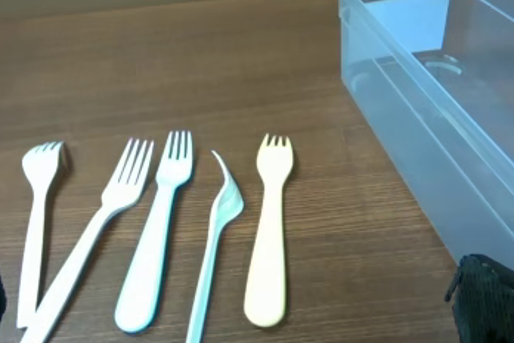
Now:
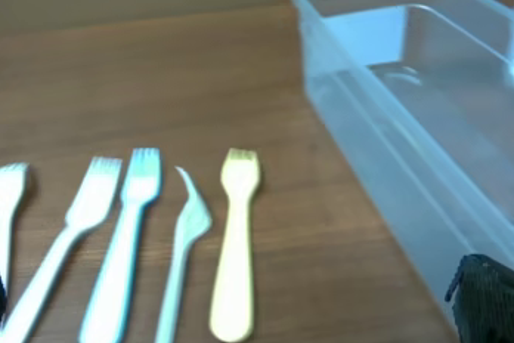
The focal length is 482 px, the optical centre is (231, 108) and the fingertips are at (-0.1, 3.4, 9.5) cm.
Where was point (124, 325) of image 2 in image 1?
[158, 305]
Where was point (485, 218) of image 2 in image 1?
out of view
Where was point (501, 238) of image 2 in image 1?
out of view
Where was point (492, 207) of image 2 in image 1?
out of view
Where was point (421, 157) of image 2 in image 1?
[469, 146]
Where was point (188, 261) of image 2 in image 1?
[221, 244]
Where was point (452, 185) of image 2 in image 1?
[503, 176]
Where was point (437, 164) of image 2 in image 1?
[487, 154]
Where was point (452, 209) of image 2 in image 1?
[499, 201]
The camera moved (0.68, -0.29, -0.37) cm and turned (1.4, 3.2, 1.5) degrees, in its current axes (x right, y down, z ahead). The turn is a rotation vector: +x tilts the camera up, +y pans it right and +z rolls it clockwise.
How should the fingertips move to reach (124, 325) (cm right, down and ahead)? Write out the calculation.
Match in image 1: (158, 305)
Lens distortion: small
With the camera's turn undone = (158, 305) rotated by (-1.4, -3.2, -1.5) degrees = (135, 323)
Shift in x = 135 - 124 = 11 px
Pixels from centre = 135 - 231 = -96 px
Depth = (focal length * move right - pixels from centre * move ahead) / shift = (482 * 0.68 - (-96) * (-0.37)) / 11 = (327.76 - 35.52) / 11 = 292.24 / 11 = 26.6 cm
Right of the camera ~ -5.9 cm
Down from the camera ~ 12.1 cm
From the fingertips = (right, down, depth) - fingertips = (-5.9, 12.1, 26.6) - (-0.1, 3.4, 9.5) = (-5.8, 8.7, 17.1) cm
Would closing now pinch that exact spot? no
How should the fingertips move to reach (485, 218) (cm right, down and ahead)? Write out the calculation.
Match in image 1: out of view, so can't triangulate
Depth by eye ~ 19.5 cm
Right of the camera = (x - centre x) * depth / focal length = (485 - 231) * 19.5 / 482 = 10.3 cm
Down from the camera = (y - centre y) * depth / focal length = (218 - 108) * 19.5 / 482 = 4.5 cm
From the fingertips = (right, down, depth) - fingertips = (10.3, 4.5, 19.5) - (-0.1, 3.4, 9.5) = (10.4, 1.1, 10.0) cm
Would closing now pinch that exact spot? no
